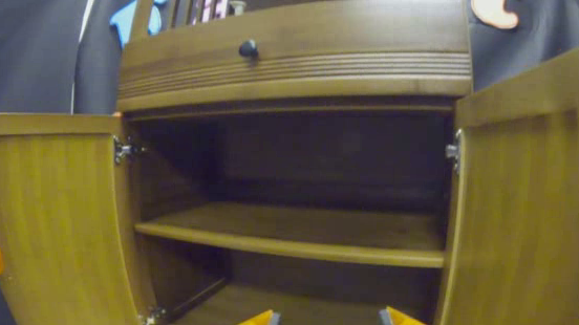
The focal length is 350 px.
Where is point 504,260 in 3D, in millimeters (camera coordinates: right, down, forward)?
(169, 87, 216)

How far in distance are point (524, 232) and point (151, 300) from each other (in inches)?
25.29

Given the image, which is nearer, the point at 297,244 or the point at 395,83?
the point at 395,83

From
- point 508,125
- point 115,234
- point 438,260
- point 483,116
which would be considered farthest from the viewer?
point 115,234

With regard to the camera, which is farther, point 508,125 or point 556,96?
point 508,125

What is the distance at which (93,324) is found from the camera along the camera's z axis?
1.457 feet

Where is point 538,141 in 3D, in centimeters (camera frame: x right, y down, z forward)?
(15.9, -1.9, 17.2)

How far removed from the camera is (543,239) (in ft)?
0.52

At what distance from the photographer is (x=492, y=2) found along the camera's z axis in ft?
2.85

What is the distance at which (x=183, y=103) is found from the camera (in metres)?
0.47

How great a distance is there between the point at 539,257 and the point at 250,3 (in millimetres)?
981

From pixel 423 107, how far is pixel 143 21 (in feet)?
1.73

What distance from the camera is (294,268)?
2.598 ft

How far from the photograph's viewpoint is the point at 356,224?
1.743 ft

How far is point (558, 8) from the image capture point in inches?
30.99

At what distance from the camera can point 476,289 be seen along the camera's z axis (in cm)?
26.5

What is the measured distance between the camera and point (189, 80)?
466 millimetres

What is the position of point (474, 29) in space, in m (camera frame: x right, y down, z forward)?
(0.585, -0.508, 0.897)

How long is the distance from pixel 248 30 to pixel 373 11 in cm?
17.4

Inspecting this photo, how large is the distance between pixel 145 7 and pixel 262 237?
0.53 m

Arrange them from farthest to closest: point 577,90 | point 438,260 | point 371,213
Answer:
point 371,213, point 438,260, point 577,90

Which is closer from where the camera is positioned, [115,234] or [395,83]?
[395,83]

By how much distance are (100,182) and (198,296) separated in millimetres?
410
